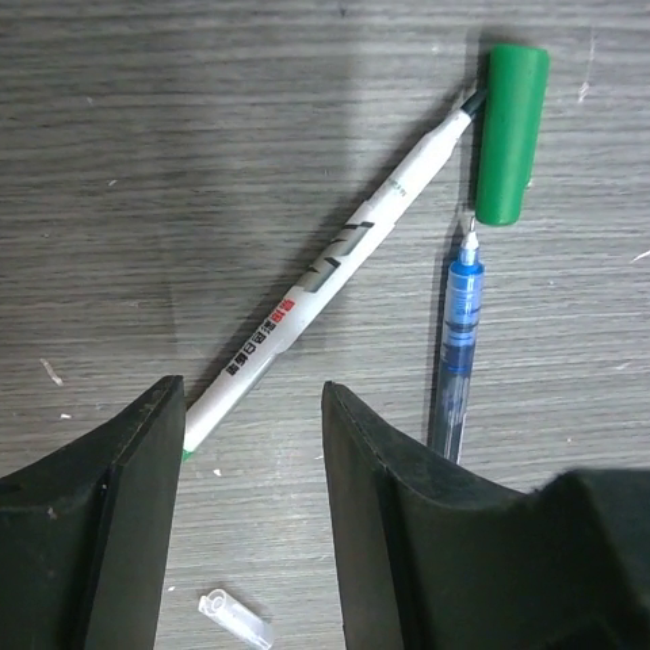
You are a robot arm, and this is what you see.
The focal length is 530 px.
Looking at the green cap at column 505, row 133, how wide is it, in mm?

Around 12mm.

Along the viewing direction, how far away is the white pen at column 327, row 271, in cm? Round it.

Around 14cm.

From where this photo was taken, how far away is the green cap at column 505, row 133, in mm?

Around 122mm.

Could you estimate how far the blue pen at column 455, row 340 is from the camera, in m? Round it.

Around 0.15m.

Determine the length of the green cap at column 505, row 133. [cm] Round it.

Around 4cm.

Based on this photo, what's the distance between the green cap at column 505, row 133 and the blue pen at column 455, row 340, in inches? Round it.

Around 2in.

